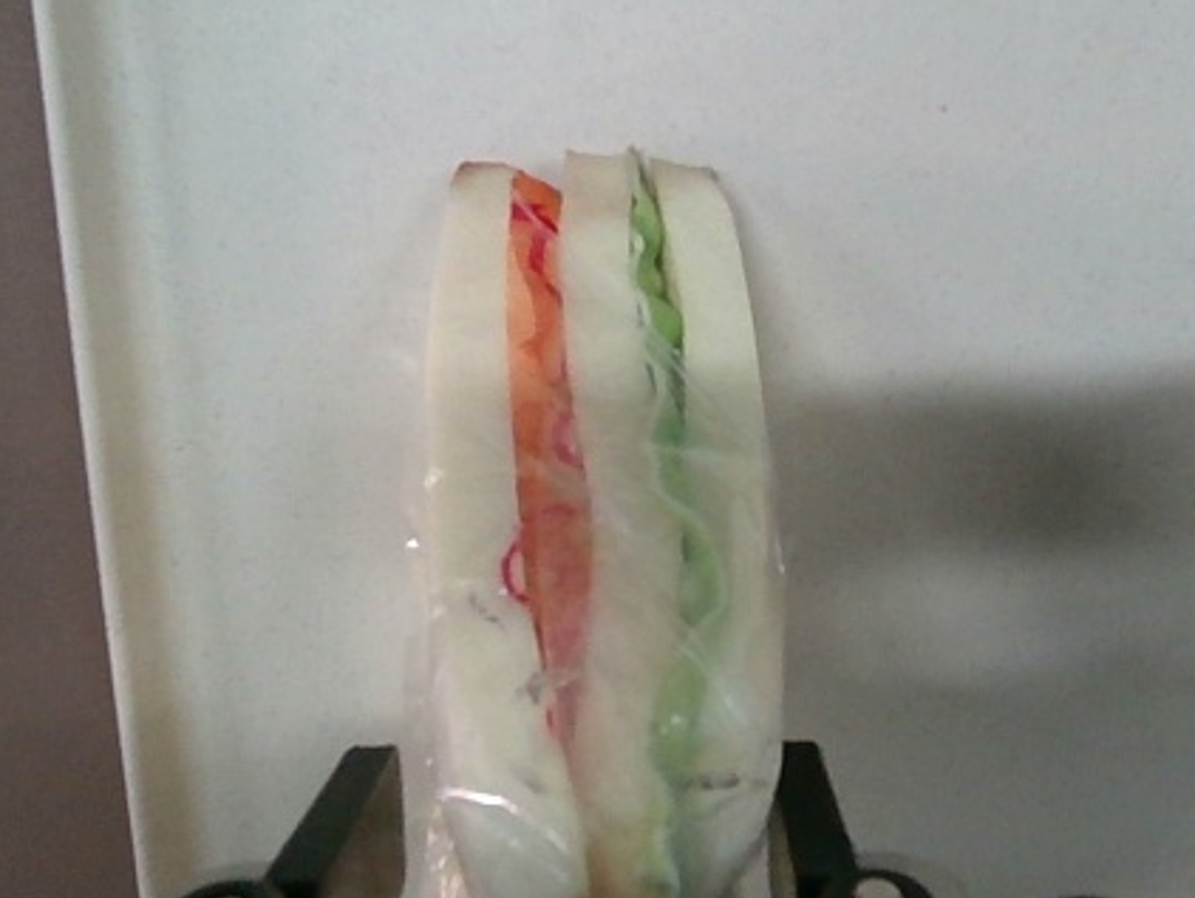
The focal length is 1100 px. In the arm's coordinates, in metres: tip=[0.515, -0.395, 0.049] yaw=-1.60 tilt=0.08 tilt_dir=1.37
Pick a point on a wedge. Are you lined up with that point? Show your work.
Wedge: pixel (601, 630)
Going straight down, the gripper lands at: (572, 742)
Offset right in the image ≈ 0.008 m
Offset up in the image ≈ 0.027 m
Image right, in the arm's axes = (cos(yaw), sin(yaw)) = (cos(-1.60), sin(-1.60)) = (-0.029, -1.000)
Image up, in the arm's axes = (-sin(yaw), cos(yaw)) = (1.000, -0.029)
Move = offset right * image right + offset up * image up = 0.008 * (-0.029, -1.000) + 0.027 * (1.000, -0.029) = (0.027, -0.009) m
New position = tip + move = (0.515, -0.395) + (0.027, -0.009) = (0.542, -0.404) m
Distance to move = sqrt(0.027^2 + (-0.009)^2) = 0.028 m
Lined up (within 0.02 m)? 0.028 >= 0.02, so no
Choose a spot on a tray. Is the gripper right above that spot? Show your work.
Tray: pixel (1100, 63)
Going straight down, the gripper lands at: (572, 742)
Offset right in the image ≈ 0.085 m
Offset up in the image ≈ 0.103 m
Image right, in the arm's axes = (cos(yaw), sin(yaw)) = (cos(-1.60), sin(-1.60)) = (-0.029, -1.000)
Image up, in the arm's axes = (-sin(yaw), cos(yaw)) = (1.000, -0.029)
Move = offset right * image right + offset up * image up = 0.085 * (-0.029, -1.000) + 0.103 * (1.000, -0.029) = (0.101, -0.088) m
New position = tip + move = (0.515, -0.395) + (0.101, -0.088) = (0.616, -0.483) m
Distance to move = sqrt(0.101^2 + (-0.088)^2) = 0.134 m
Lined up (within 0.02 m)? 0.134 >= 0.02, so no
